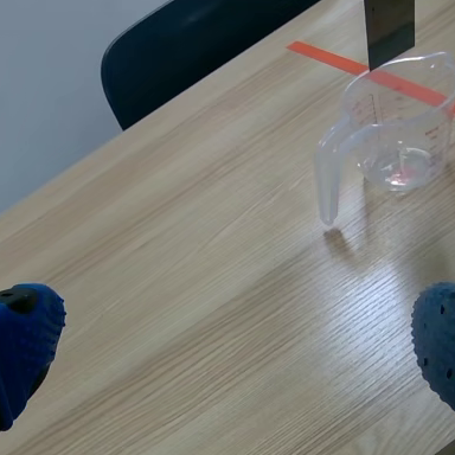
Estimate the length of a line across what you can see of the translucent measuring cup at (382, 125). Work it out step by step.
Physical size ≈ 11.1 cm
Edge pixels: (360, 74), (409, 189)
Size in pixels = sqrt((409 - 360)^2 + (189 - 74)^2) = 125 px
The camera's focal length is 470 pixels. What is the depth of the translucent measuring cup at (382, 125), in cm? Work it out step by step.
Depth = focal length * physical size / size in pixels = 470 * 11.1 / 125 = 41.7 cm
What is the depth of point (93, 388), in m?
0.419
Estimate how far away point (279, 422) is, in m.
0.335
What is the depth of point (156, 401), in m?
0.386
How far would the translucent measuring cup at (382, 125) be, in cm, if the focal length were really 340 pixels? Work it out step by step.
Depth = focal length * physical size / size in pixels = 340 * 11.1 / 125 = 30.2 cm
